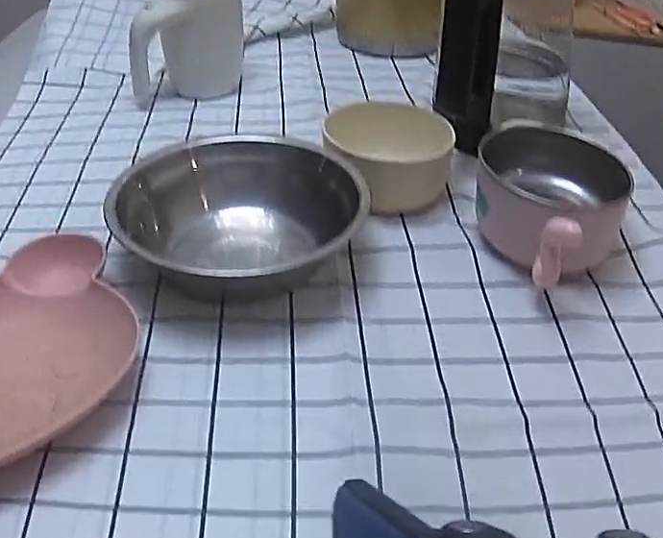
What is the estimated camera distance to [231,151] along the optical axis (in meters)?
0.573

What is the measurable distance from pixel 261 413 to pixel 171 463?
62 millimetres

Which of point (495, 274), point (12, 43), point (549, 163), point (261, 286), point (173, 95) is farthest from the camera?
point (12, 43)

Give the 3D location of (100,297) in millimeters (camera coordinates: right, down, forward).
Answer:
(-151, 18, 451)

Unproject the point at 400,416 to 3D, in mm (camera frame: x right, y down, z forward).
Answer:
(42, 85, 415)

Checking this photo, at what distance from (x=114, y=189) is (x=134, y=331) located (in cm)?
13.8

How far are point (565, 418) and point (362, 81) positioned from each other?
51.2 cm

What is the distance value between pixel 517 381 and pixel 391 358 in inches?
3.29

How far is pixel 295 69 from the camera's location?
2.747 ft

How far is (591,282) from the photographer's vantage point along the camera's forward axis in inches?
20.73

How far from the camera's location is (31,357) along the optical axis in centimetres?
43.1

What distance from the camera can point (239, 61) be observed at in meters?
0.763

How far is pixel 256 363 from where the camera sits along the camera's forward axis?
1.463ft

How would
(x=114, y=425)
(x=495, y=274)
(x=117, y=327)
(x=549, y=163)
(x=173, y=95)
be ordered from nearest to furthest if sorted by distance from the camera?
(x=114, y=425) < (x=117, y=327) < (x=495, y=274) < (x=549, y=163) < (x=173, y=95)

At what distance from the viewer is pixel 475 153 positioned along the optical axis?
66.7 centimetres

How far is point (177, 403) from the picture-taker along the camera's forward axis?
0.415 m

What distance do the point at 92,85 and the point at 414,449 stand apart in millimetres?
611

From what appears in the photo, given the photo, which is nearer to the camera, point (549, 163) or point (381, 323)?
point (381, 323)

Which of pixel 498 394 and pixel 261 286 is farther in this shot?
pixel 261 286

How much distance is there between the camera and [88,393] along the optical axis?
1.328 feet

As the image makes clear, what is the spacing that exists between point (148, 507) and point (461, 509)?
0.168 meters

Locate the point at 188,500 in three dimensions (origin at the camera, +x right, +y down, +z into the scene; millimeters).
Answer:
(-73, 123, 360)
